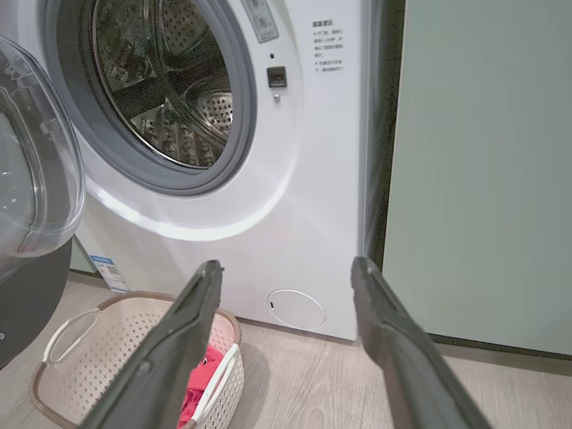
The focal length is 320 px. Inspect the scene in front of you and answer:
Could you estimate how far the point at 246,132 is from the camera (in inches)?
16.99

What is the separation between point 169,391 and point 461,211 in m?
0.408

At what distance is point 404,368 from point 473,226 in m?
0.396

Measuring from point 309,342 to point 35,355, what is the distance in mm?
617

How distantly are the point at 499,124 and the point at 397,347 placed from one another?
34.5 cm

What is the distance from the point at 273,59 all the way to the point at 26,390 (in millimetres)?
787

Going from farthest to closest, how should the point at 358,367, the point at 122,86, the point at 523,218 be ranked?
the point at 122,86
the point at 358,367
the point at 523,218

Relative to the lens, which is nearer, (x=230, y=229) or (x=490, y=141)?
(x=490, y=141)

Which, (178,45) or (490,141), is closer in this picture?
(490,141)

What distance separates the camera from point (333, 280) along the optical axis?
0.521m

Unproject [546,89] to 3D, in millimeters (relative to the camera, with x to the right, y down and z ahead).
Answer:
(246, -118, 296)

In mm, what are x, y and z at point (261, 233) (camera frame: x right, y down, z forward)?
(-39, 32, 508)

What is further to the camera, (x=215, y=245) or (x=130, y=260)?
(x=130, y=260)

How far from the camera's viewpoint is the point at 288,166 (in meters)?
0.435

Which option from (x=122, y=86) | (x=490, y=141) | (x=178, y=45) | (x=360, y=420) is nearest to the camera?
(x=490, y=141)

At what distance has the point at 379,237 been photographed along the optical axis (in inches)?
19.32

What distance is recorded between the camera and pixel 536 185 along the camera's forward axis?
34.8cm

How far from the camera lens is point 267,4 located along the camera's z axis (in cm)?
33.8

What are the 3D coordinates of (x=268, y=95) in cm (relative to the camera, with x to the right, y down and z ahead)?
(-2.1, -14.5, 39.4)

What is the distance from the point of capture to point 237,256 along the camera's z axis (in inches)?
21.98

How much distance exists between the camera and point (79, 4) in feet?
1.428

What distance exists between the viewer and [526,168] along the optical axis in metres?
0.341

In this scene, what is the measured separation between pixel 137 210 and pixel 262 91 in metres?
0.353
